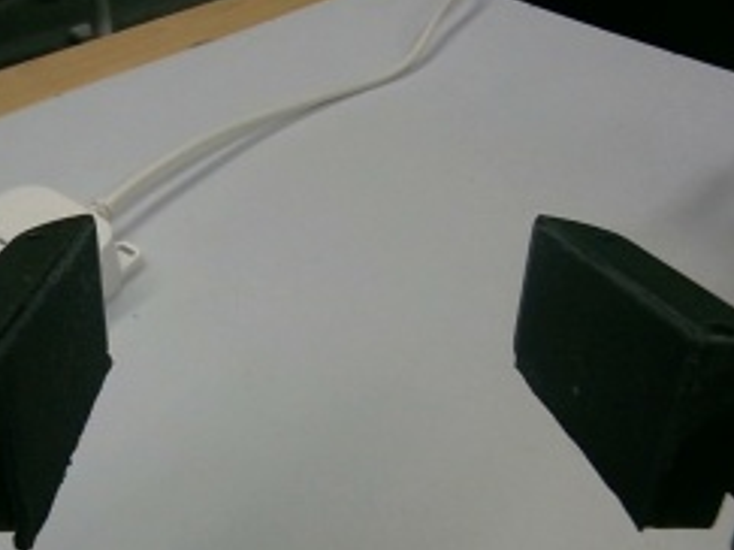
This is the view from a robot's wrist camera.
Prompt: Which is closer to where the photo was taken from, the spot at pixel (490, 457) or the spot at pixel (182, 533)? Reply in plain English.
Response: Of the spot at pixel (182, 533) and the spot at pixel (490, 457), the one nearer the lens is the spot at pixel (182, 533).

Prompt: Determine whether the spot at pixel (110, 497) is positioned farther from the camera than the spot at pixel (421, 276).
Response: nope

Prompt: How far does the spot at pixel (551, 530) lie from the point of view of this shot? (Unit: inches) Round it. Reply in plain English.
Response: The spot at pixel (551, 530) has a depth from the camera of 10 inches.

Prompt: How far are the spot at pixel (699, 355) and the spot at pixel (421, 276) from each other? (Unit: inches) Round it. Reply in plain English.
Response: The spot at pixel (421, 276) lies at a distance from the spot at pixel (699, 355) of about 10 inches.

